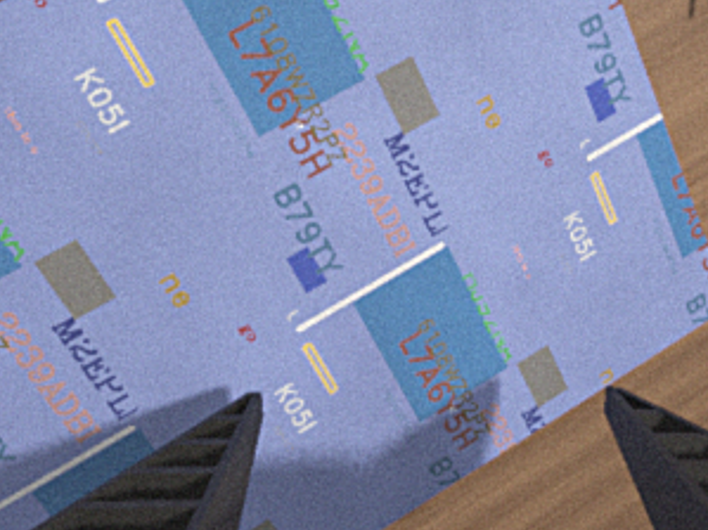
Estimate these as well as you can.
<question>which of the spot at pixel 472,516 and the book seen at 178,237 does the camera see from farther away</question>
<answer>The spot at pixel 472,516</answer>
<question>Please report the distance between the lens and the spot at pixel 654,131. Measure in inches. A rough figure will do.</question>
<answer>8 in</answer>
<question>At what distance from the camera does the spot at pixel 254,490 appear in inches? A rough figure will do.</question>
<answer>8 in</answer>
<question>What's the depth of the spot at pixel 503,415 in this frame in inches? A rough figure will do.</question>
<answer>8 in</answer>
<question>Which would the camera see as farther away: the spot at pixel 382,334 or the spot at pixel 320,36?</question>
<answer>The spot at pixel 382,334</answer>
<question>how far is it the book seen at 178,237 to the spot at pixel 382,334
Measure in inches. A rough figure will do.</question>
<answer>2 in</answer>
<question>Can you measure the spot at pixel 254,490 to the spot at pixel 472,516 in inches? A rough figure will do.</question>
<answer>4 in</answer>
